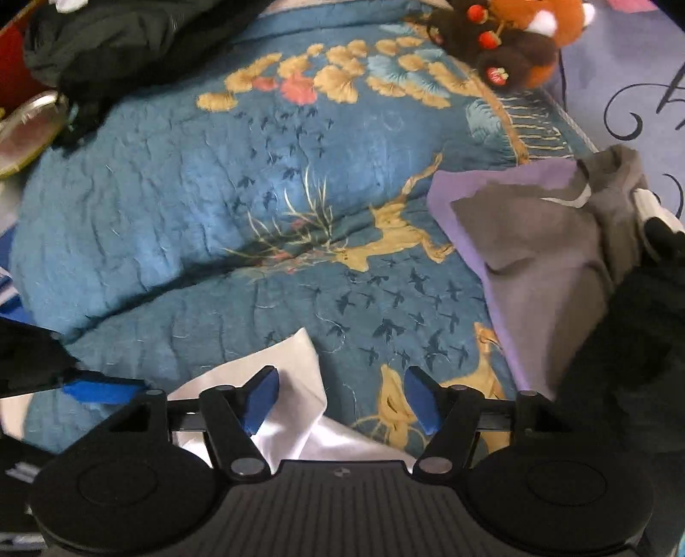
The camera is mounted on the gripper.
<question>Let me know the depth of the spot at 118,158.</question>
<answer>Depth: 218 millimeters.</answer>
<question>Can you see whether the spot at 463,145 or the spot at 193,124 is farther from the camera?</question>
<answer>the spot at 463,145</answer>
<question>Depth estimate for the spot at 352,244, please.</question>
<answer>Somewhere near 234 millimeters.</answer>
